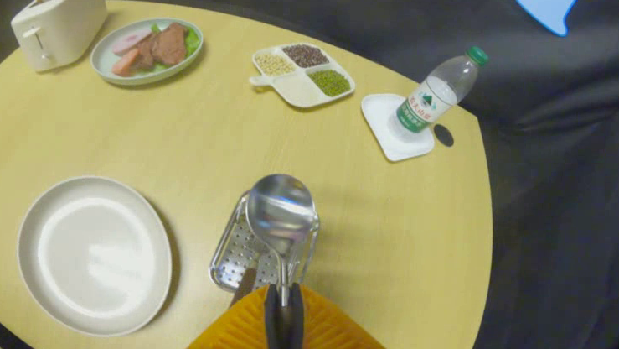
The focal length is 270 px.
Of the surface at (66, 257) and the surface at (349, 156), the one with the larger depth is the surface at (349, 156).
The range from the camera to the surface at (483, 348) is 0.34 m.
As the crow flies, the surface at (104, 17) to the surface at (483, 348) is 1.12 m.
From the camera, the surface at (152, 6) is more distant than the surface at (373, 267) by 0.15 m.
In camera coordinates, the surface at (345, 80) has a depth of 0.47 m.
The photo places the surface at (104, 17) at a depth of 0.38 m.
